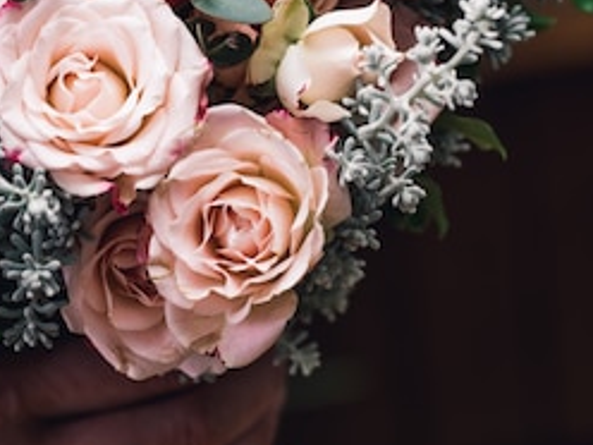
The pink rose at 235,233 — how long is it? About 2 inches.
